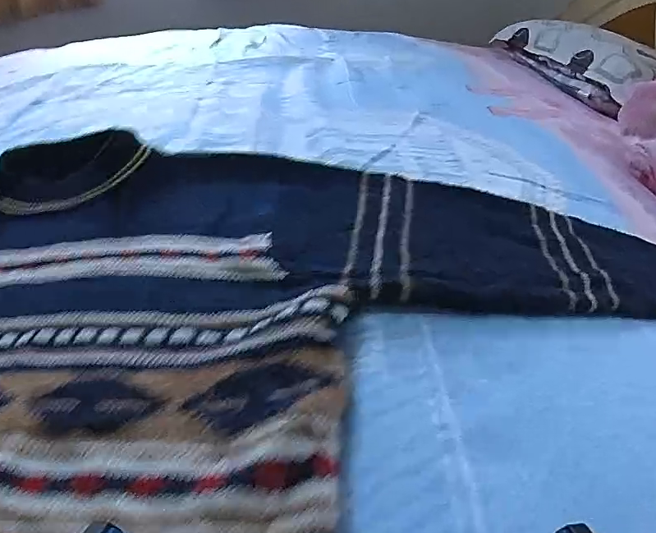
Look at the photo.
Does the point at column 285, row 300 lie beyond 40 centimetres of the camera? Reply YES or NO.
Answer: NO
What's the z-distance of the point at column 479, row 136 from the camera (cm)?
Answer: 57.3
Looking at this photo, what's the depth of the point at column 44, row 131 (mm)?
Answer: 552
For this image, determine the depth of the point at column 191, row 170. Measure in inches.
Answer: 15.3
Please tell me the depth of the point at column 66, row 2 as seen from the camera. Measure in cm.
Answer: 171.7
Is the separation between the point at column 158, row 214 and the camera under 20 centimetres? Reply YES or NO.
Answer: NO
